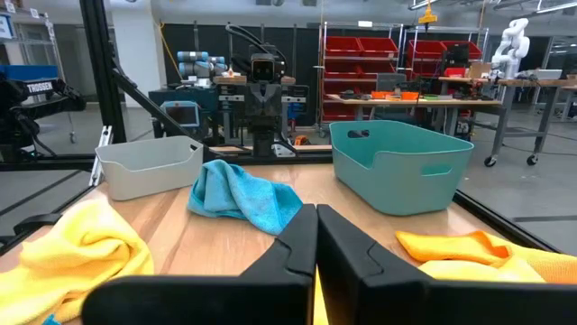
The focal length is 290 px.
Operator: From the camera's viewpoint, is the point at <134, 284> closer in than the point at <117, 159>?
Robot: yes
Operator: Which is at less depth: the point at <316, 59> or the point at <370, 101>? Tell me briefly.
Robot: Going with the point at <370, 101>.
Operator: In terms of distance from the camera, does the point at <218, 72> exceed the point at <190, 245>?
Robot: yes
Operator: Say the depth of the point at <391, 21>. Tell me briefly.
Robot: 4.28 m.
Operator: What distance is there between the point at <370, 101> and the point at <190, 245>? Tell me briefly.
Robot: Best guess: 2.83 m.
